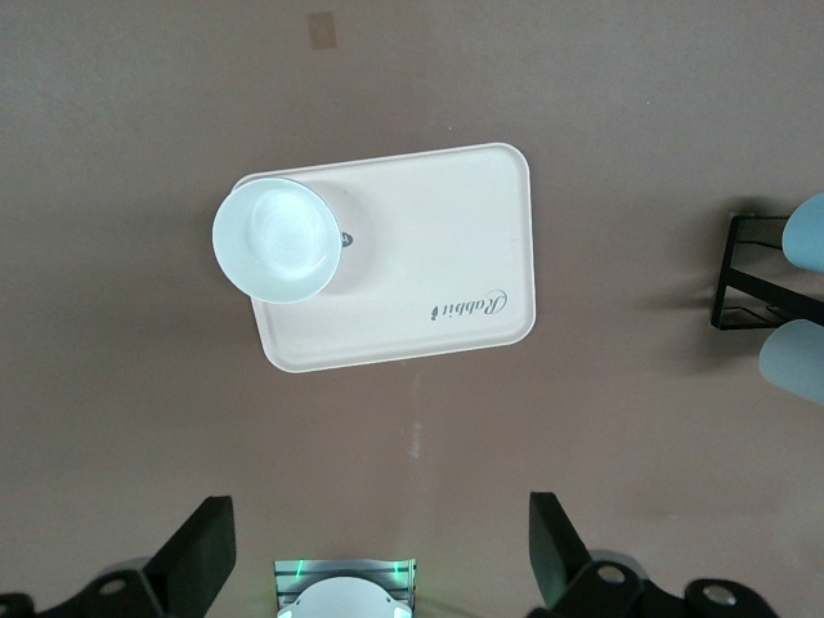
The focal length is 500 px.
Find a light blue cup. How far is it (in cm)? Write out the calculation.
Pixel: (276, 232)
Edges: (213, 240), (340, 240)
Size in pixels = 340 - 213 = 127 px
Physical size: about 11.9 cm
Distance = focal length * physical size / size in pixels = 500 * 11.9 / 127 = 46.9 cm
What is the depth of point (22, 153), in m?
0.48
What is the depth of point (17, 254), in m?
0.51
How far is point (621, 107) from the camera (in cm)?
49.9
